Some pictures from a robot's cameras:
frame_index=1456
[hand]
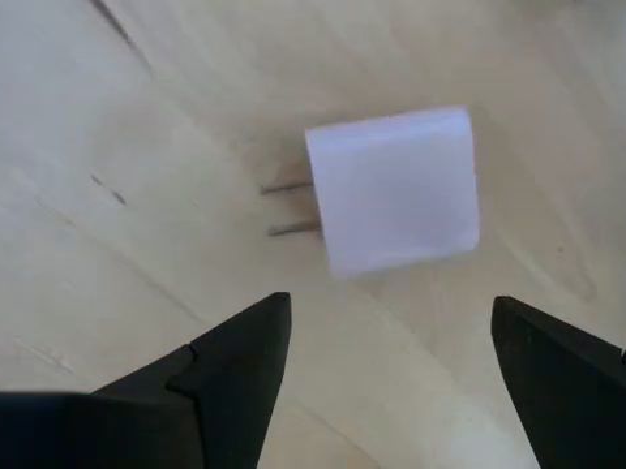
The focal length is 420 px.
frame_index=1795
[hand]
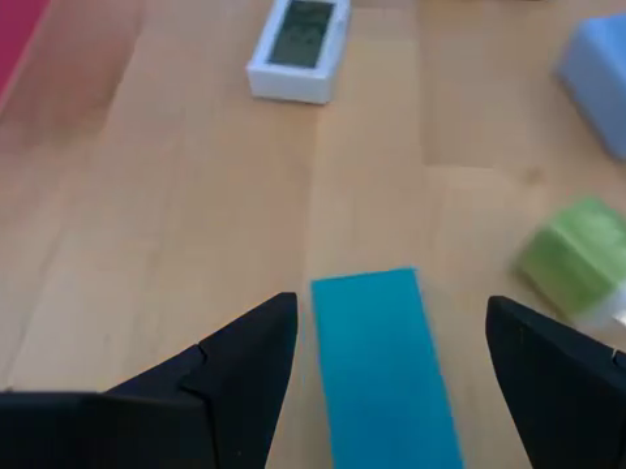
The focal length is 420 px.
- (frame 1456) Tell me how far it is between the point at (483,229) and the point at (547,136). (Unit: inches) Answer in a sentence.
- The vector from the point at (483,229) to the point at (547,136) has a length of 1.5 inches.
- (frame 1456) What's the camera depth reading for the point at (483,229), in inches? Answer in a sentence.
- Relative to the camera, the point at (483,229) sits at a depth of 5.6 inches.
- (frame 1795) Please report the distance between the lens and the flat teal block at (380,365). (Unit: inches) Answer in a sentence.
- The distance from the camera to the flat teal block at (380,365) is 4.7 inches.
